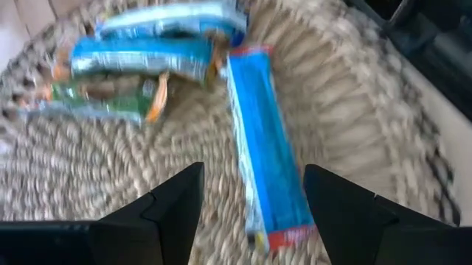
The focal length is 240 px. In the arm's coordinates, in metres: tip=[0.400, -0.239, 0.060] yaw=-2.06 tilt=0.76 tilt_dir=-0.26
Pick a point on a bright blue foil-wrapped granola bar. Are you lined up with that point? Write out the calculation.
Bright blue foil-wrapped granola bar: at (267, 150)
Where the gripper would land, going straight down: (265, 185)
Error right in the image ≈ 0.002 m
Error up in the image ≈ 0.019 m
Image right, in the arm's axes = (cos(yaw), sin(yaw)) = (cos(-2.06), sin(-2.06)) = (-0.470, -0.883)
Image up, in the arm's axes = (-sin(yaw), cos(yaw)) = (0.883, -0.470)
Move = error right × image right + error up × image up = 0.002 × (-0.470, -0.883) + 0.019 × (0.883, -0.470) = (0.016, -0.011) m
New position = tip + move = (0.400, -0.239) + (0.016, -0.011) = (0.416, -0.250) m
Distance to move = √(0.016² + (-0.011)²) = 0.019 m
Lined up (within 0.02 m)? 0.019 < 0.02, so yes
